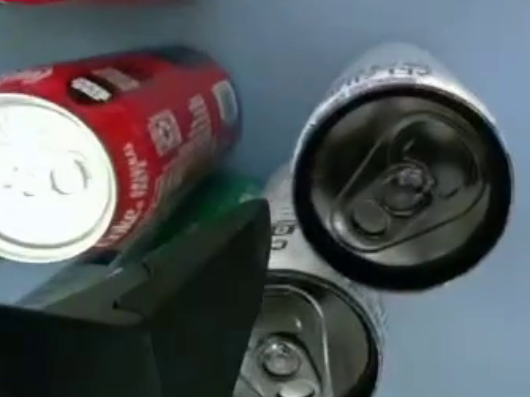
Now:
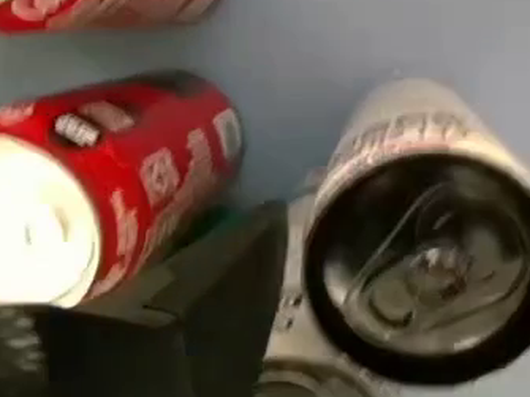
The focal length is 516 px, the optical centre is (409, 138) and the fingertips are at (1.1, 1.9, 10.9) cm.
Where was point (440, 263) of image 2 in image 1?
[409, 183]
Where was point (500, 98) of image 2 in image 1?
[479, 67]
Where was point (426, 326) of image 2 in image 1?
[399, 238]
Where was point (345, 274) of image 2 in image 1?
[329, 194]
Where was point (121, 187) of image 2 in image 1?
[132, 140]
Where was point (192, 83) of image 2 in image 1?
[191, 55]
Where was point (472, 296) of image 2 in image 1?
[437, 211]
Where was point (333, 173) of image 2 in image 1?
[316, 110]
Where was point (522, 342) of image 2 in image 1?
[482, 248]
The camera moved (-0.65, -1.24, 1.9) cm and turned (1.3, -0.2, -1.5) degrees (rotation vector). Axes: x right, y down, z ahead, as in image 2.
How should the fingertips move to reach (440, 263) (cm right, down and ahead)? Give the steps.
Match in image 1: (409, 183)
Lens distortion: small
With the camera's turn undone = (409, 183) rotated by (-1.3, 0.2, 1.5) degrees = (409, 195)
Parallax in y = 195 - 263 = -68 px
Pixels from centre = 195 - 138 = 57 px
Depth = (focal length * move down - pixels from centre * move ahead) / parallax = (516 * (-1.24) - 57 * 1.9) / (-68) = (-639.84 - 108.3) / (-68) = -748.14 / (-68) = 11.0 cm
Right of the camera = (x - centre x) * depth / focal length = (440 - 409) * 11.0 / 516 = 0.7 cm
Down from the camera = (y - centre y) * depth / focal length = (263 - 138) * 11.0 / 516 = 2.7 cm
Offset = (right, down, depth) - fingertips = (0.7, 2.7, 11.0) - (1.1, 1.9, 10.9) = (-0.4, 0.8, 0.1) cm
Between the fingers? yes
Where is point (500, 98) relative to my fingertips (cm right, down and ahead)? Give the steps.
Match in image 1: (479, 67)
Lens distortion: small
With the camera's turn undone = (479, 67) rotated by (-1.3, 0.2, 1.5) degrees = (482, 81)
Parallax in x = 482 - 500 = -18 px
Pixels from centre = 482 - 409 = 73 px
Depth = (focal length * move right - pixels from centre * move ahead) / parallax = (516 * (-0.65) - 73 * 1.9) / (-18) = (-335.4 - 138.7) / (-18) = -474.1 / (-18) = 26.3 cm
Right of the camera = (x - centre x) * depth / focal length = (500 - 409) * 26.3 / 516 = 4.6 cm
Down from the camera = (y - centre y) * depth / focal length = (98 - 138) * 26.3 / 516 = -2.0 cm
Offset = (right, down, depth) - fingertips = (4.6, -2.0, 26.3) - (1.1, 1.9, 10.9) = (3.5, -3.9, 15.4) cm
Between the fingers? no
